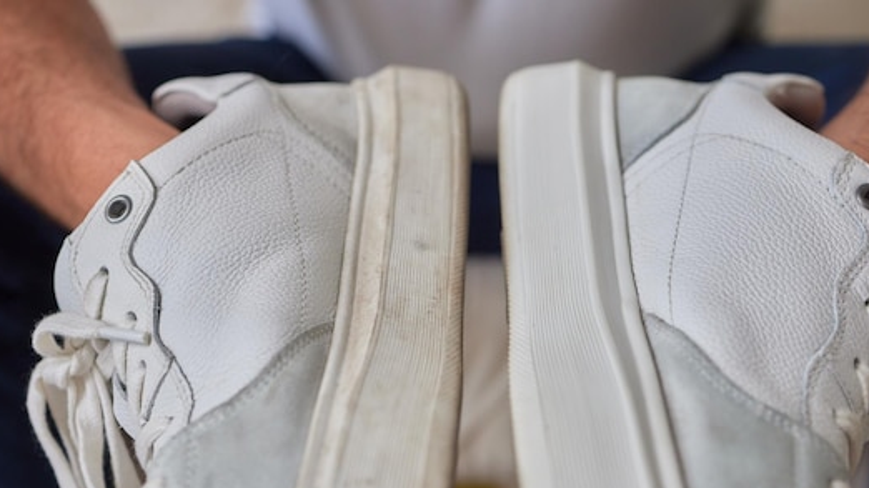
Question: need distance the shoelace at [92, 432] to the spot at [543, 313]
Use cm. Just the number.
Answer: 16.1

Question: Compute the depth of the spot at [255, 353] in camera coordinates. Use cm. Just the number.
Answer: 51.3

Question: The shoe tongue at [65, 282]: more than 20 centimeters from the lens or not? Answer yes or no.
Answer: Yes

Question: If I drew a straight line from the shoe tongue at [65, 282] to the spot at [255, 353], how long would it be? Use cm. Just the number.
Answer: 8.9

Question: In this picture, how far from the camera is the shoelace at [92, 432]? Use cm. Just the number.
Answer: 55.4

Question: Compute the depth of the spot at [162, 224] in camera coordinates. Use cm. Just the number.
Answer: 53.9

Question: Now find how far the spot at [721, 297] is from the spot at [162, 224]. Use cm. Just the number.
Answer: 18.8

